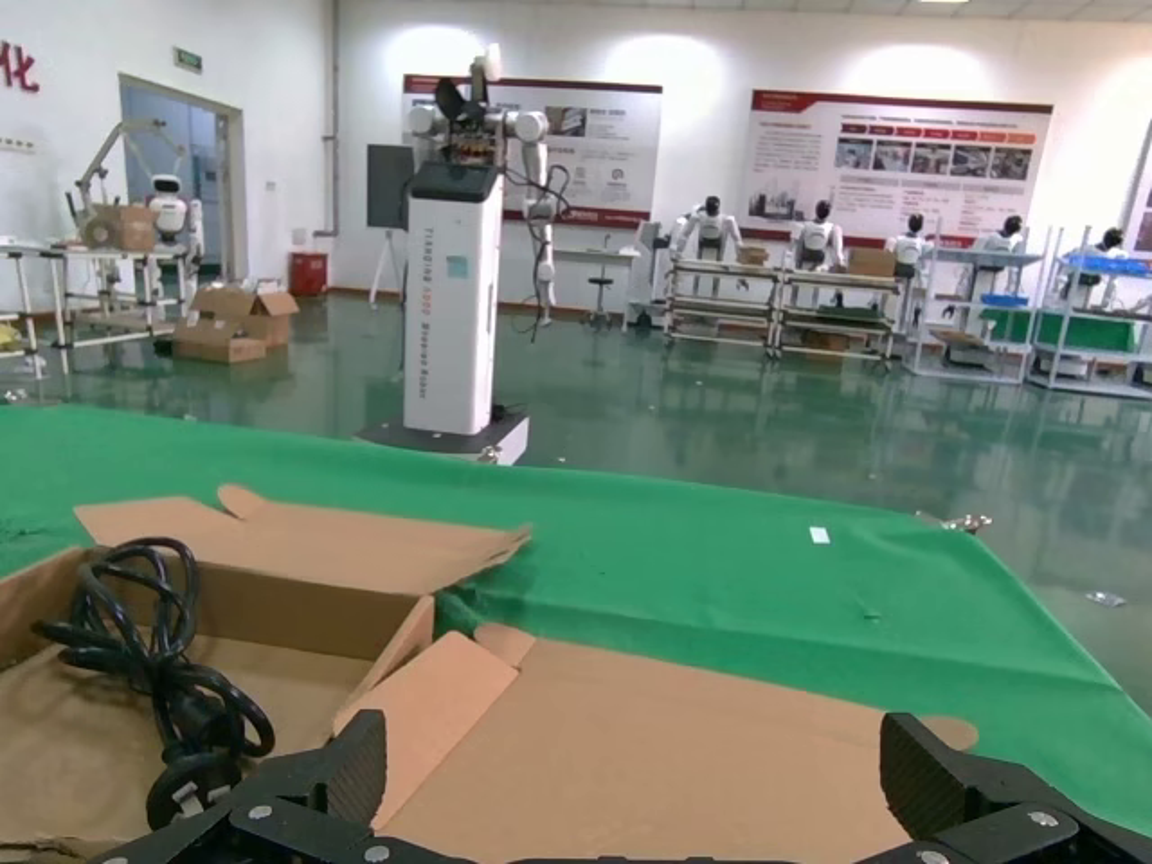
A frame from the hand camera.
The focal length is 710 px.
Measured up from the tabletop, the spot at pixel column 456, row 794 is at 3.1 cm.
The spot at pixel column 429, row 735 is 3.6 cm above the tabletop.
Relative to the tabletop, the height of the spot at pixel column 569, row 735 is 1.7 cm.
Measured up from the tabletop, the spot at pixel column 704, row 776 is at 1.9 cm.
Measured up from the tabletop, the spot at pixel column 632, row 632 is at 0.0 cm.
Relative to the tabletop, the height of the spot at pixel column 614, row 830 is 2.9 cm.
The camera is 28.0 cm above the tabletop.
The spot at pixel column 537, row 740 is 1.9 cm above the tabletop.
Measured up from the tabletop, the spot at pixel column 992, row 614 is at 0.0 cm.
